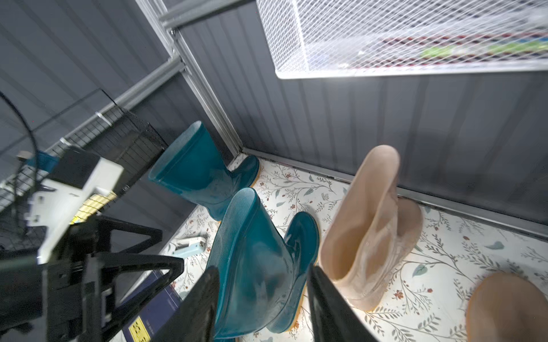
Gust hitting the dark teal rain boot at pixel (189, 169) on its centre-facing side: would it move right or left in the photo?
left
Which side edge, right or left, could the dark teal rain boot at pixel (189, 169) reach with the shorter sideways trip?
left
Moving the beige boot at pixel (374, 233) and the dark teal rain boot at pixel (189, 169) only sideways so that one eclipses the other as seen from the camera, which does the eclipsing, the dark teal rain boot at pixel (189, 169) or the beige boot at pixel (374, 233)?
the beige boot
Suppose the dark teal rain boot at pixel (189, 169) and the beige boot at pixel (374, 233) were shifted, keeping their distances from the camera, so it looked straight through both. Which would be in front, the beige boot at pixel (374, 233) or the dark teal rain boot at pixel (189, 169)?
the beige boot
